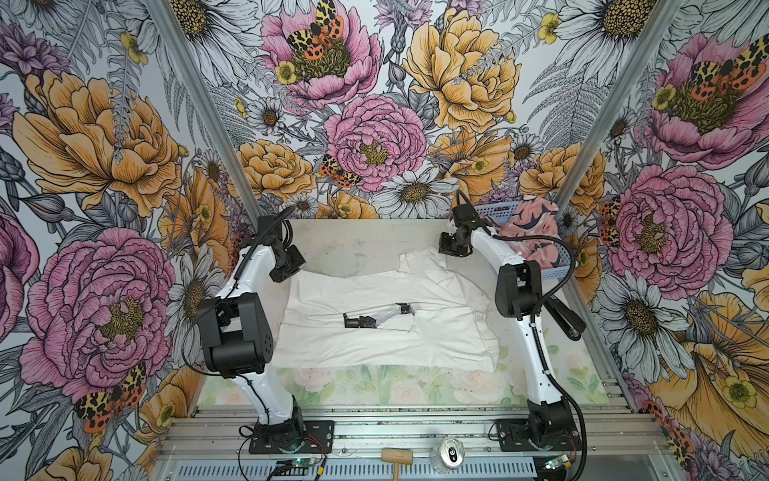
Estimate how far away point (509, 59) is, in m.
0.831
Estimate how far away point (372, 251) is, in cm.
114.2
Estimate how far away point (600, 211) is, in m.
0.989
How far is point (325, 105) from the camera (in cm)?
91.9
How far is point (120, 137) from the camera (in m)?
0.630
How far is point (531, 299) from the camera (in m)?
0.710
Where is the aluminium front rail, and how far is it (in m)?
(195, 435), 0.777 m
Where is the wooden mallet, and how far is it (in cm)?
(400, 453), 71.6 cm
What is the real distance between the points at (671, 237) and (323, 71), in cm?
99.4
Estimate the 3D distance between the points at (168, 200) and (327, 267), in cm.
50.2
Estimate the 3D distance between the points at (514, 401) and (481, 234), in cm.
45.5
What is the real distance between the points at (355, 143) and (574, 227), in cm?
85.1
